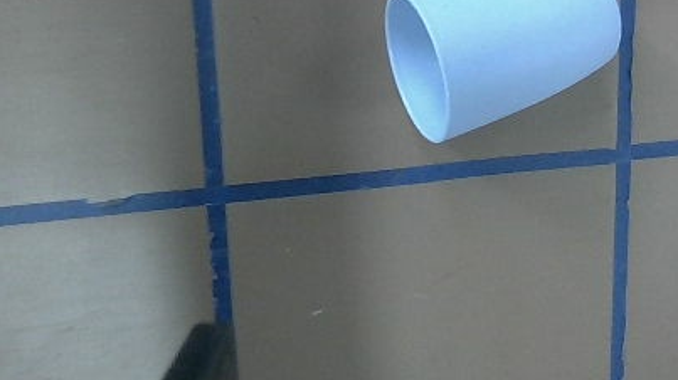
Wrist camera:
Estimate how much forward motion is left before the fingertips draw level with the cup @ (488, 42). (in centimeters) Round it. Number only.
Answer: 22
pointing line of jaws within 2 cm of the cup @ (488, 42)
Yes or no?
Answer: no
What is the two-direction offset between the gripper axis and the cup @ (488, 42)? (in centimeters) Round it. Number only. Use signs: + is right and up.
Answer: (2, 4)
